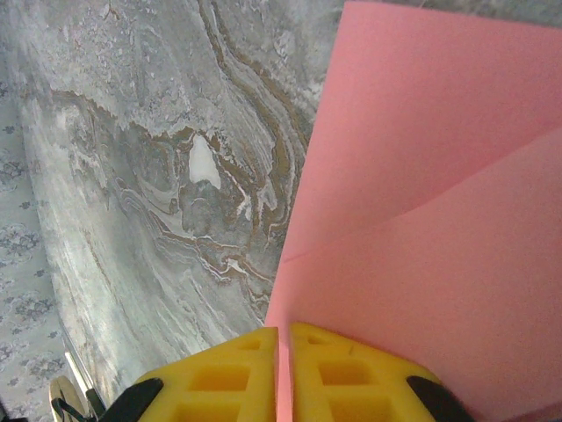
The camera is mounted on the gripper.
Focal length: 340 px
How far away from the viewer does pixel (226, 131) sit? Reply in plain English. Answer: The distance from the camera to pixel (226, 131) comes out to 105 mm.
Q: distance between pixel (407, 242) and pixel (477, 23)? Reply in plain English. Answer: The real-world distance between pixel (407, 242) and pixel (477, 23) is approximately 37 mm.
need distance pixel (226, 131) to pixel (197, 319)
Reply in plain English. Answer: The straight-line distance between pixel (226, 131) and pixel (197, 319) is 86 mm.
